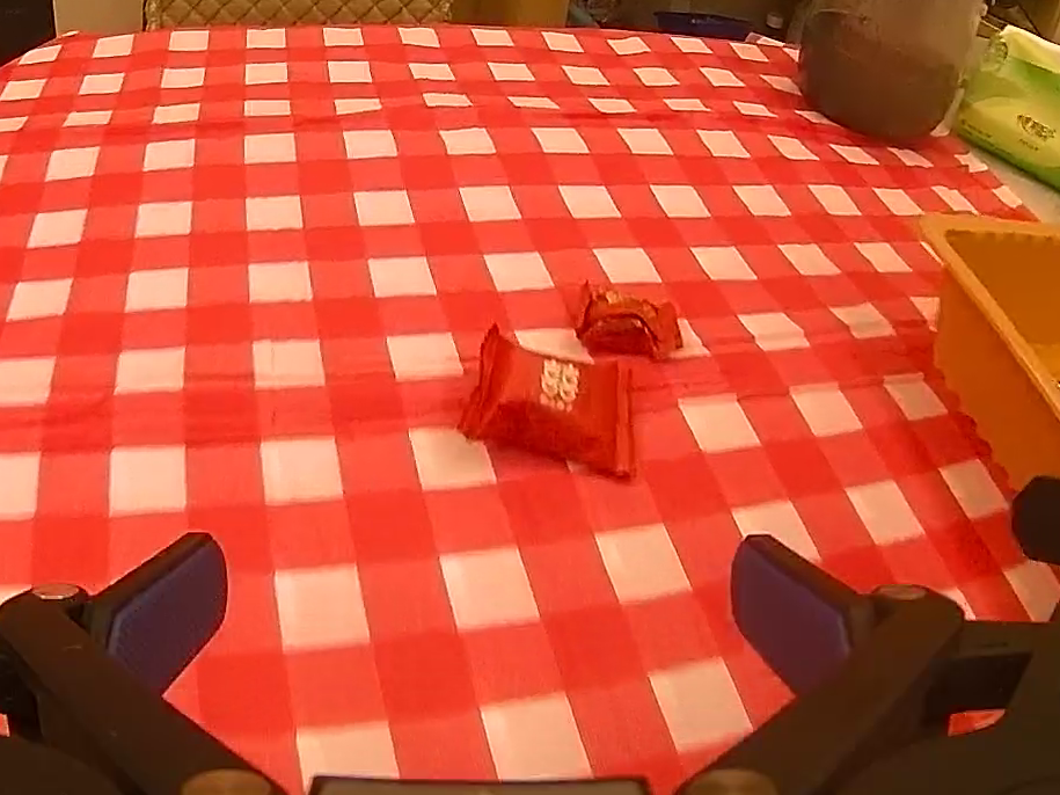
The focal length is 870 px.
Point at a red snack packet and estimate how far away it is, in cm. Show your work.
Pixel: (545, 403)
Edge pixels: (544, 453), (571, 361)
Size in the image = √((571 - 544)² + (453 - 361)²) = 96 px
Physical size ≈ 3.5 cm
Depth = focal length × physical size / size in the image = 870 × 3.5 / 96 = 31.7 cm
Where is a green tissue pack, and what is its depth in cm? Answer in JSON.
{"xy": [1039, 101], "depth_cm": 57.1}
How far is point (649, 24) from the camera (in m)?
1.410
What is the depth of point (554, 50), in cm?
60.9
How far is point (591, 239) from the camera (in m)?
0.428
